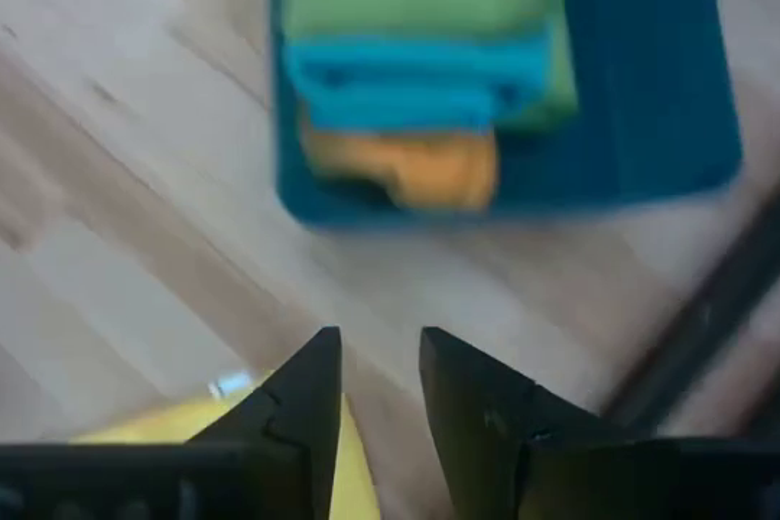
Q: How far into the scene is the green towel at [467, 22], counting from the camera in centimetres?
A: Its depth is about 17.7 cm.
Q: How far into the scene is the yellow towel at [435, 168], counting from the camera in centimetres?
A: Its depth is about 20.6 cm.
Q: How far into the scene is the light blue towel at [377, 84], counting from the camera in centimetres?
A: Its depth is about 19.2 cm.
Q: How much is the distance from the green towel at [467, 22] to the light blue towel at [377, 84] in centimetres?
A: They're about 4.0 cm apart.
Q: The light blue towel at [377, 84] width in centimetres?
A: Something like 3.7 cm.
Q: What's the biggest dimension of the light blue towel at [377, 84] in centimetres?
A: 10.3 cm or so.
